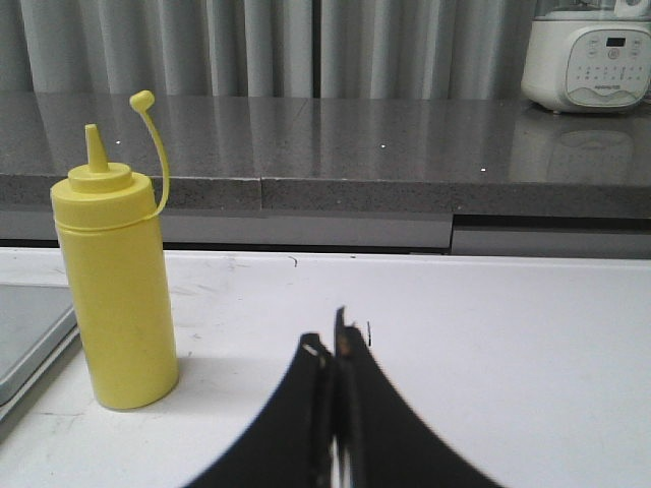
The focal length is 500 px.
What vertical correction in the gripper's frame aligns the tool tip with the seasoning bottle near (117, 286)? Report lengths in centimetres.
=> Down: 7.6 cm.
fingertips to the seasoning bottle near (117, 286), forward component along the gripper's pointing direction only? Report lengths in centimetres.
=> 19.4 cm.
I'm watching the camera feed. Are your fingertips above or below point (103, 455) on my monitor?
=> Above.
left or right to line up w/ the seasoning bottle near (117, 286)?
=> Left.
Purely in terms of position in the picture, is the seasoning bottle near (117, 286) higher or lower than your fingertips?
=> Higher.
